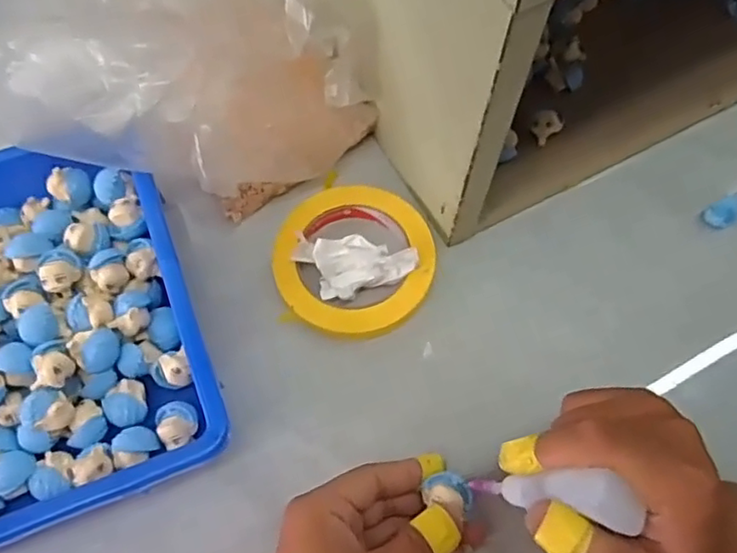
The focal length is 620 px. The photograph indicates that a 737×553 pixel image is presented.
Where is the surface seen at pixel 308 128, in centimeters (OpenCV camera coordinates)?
(-4.2, -10.6, 44.3)

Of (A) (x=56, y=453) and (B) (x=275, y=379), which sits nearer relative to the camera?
(A) (x=56, y=453)

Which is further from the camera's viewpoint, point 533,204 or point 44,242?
point 533,204

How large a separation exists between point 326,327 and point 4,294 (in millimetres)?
206

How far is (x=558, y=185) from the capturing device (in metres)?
0.46

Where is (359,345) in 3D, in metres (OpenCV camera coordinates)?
(-0.007, 0.051, 0.461)

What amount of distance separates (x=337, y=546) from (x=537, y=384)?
188 millimetres

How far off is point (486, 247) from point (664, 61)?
0.715ft

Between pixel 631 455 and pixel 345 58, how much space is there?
296 mm

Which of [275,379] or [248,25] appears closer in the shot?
[248,25]

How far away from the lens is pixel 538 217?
45.2cm

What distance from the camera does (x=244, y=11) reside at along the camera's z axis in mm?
380

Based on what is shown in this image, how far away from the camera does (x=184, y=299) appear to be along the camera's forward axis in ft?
1.24

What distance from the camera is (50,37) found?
0.32m

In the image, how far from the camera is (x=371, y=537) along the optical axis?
0.35 metres

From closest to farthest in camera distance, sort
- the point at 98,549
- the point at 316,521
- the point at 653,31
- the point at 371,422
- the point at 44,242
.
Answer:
the point at 316,521, the point at 98,549, the point at 44,242, the point at 371,422, the point at 653,31

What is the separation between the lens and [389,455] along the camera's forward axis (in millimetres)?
443

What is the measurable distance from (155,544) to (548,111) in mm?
392

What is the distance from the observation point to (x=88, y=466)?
0.36 meters

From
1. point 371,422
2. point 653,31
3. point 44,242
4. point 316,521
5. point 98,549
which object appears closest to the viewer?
point 316,521

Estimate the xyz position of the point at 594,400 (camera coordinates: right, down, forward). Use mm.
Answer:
(117, 64, 328)

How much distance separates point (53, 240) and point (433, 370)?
0.910 feet

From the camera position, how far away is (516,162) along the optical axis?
461 mm
